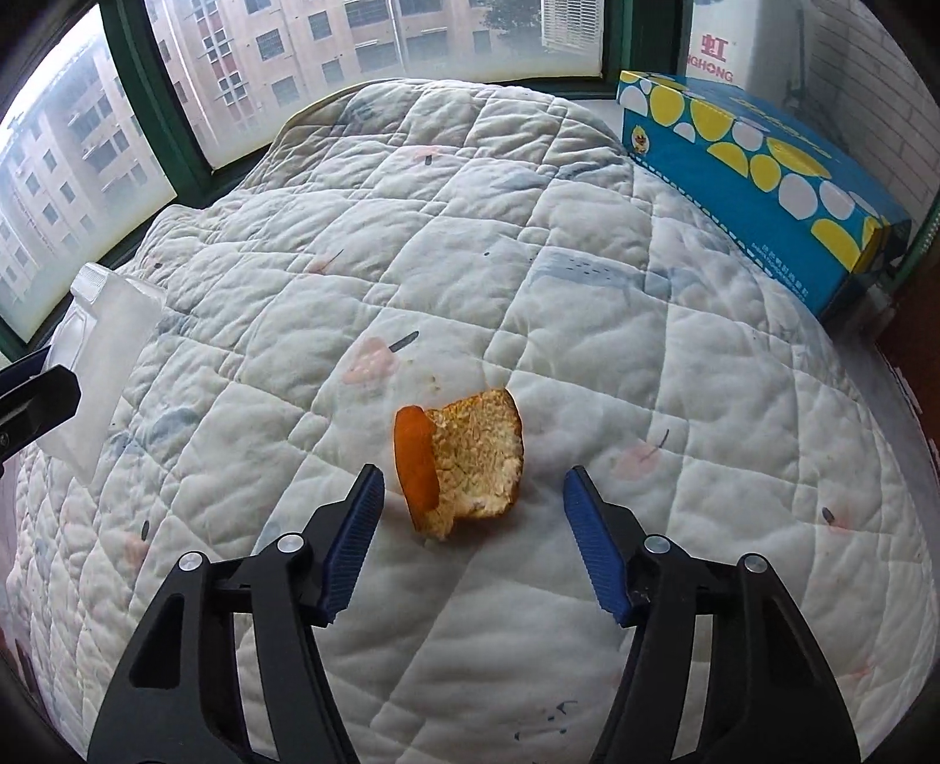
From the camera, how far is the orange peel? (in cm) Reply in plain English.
The camera sees the orange peel at a depth of 10.8 centimetres.
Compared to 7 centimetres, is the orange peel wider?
no
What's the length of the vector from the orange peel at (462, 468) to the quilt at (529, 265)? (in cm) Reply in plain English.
The distance separating the orange peel and the quilt is roughly 11.4 centimetres.
